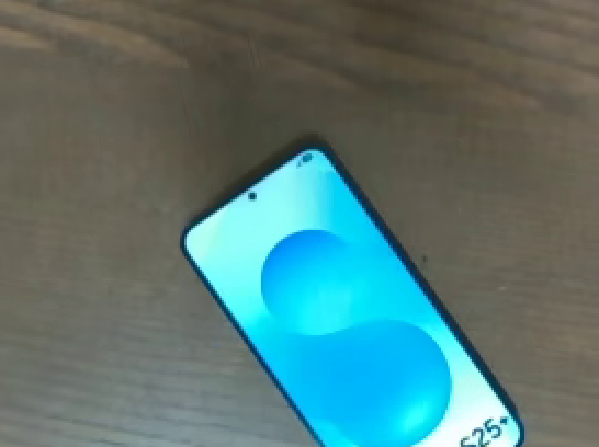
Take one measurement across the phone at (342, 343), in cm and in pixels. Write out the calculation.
Actual size ≈ 7.5 cm
Edge pixels: (279, 389), (425, 284)
Apparent size = √((425 − 279)² + (389 − 284)²) = 180 px
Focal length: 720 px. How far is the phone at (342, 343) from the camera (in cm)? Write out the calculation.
Depth = focal length × actual size ÷ apparent size = 720 × 7.5 ÷ 180 = 30.0 cm
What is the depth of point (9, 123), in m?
0.306
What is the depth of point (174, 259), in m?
0.306
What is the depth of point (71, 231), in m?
0.303
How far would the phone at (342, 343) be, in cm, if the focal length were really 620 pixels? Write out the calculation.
Depth = focal length × actual size ÷ apparent size = 620 × 7.5 ÷ 180 = 25.8 cm
